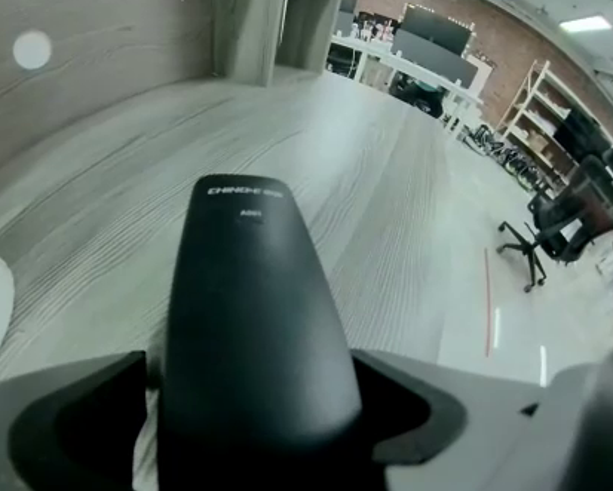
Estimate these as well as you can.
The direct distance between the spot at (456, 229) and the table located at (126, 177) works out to 310 millimetres.
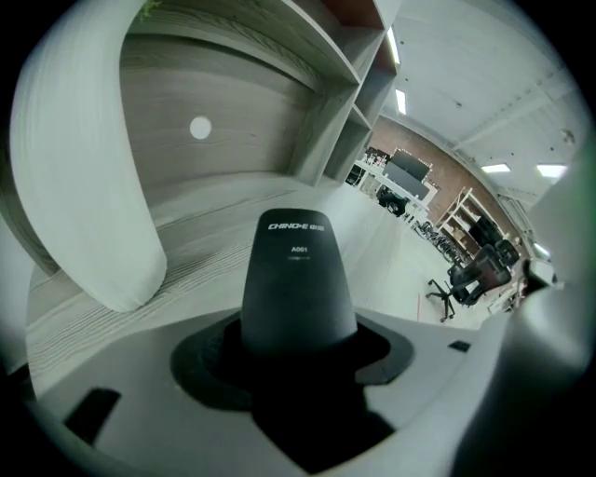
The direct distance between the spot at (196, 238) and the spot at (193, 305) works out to 89 millimetres.
